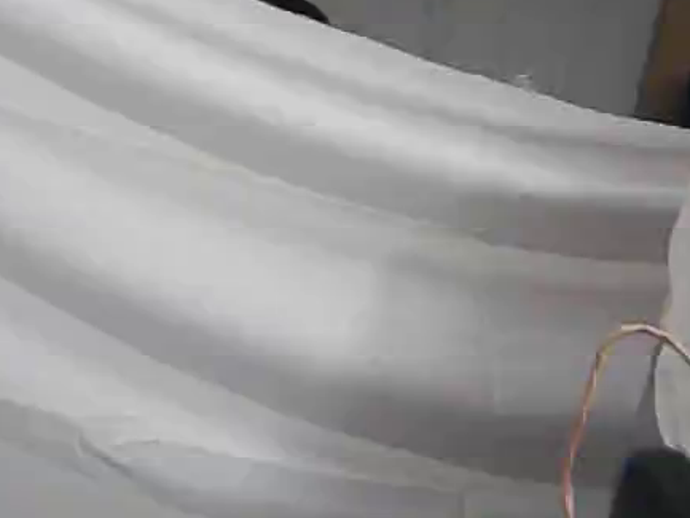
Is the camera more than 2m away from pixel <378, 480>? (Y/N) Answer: N
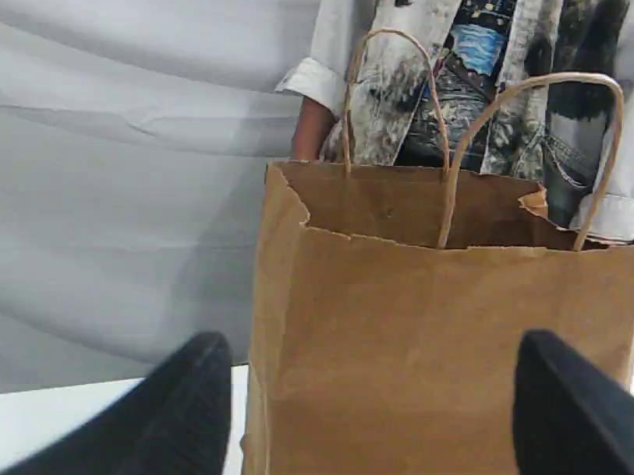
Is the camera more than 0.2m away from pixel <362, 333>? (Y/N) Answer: Y
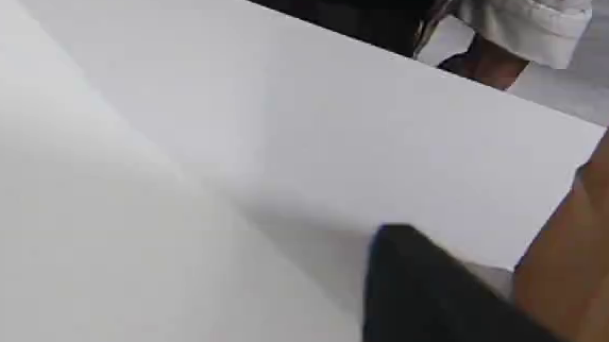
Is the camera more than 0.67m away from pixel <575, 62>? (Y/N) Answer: Y
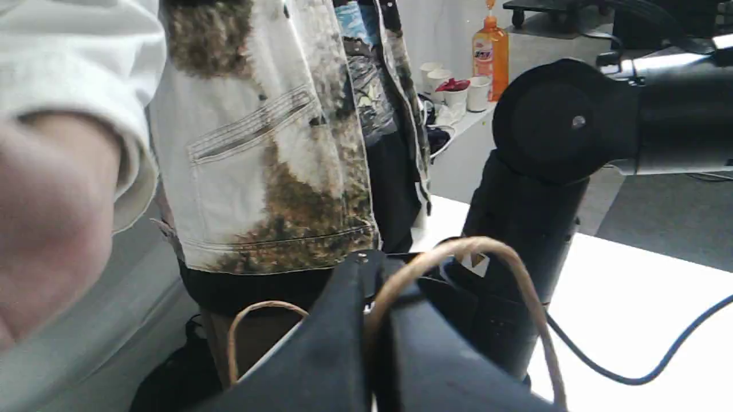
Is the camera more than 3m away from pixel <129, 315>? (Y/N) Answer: N
